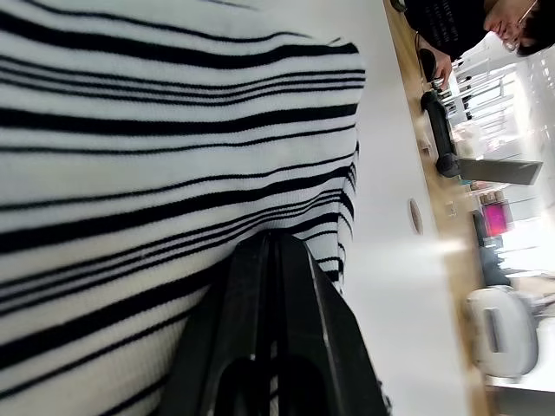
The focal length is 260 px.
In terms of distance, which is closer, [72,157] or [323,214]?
[72,157]

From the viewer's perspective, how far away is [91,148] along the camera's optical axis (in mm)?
65

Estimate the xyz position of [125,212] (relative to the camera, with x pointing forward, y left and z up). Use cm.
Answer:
(6.8, 3.9, 0.3)

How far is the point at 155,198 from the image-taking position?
0.07 m

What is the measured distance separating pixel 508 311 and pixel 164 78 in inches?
25.91

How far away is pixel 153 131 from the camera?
7.4 cm

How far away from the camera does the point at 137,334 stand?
6.6cm

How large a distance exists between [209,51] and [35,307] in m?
0.09

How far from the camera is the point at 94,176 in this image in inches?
2.56

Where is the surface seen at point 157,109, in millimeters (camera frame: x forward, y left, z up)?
(75, 34, 33)

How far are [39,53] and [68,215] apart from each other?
0.130ft

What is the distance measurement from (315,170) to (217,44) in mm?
57

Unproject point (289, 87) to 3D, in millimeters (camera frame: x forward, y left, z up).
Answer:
(105, -5, 55)

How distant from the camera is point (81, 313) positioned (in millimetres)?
62

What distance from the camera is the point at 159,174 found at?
73mm

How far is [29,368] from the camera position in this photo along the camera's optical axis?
56mm

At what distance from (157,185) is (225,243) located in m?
0.03

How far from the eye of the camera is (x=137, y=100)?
7.2cm

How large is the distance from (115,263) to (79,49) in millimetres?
54

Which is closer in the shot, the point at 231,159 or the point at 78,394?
the point at 78,394

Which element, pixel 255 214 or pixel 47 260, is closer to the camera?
pixel 47 260
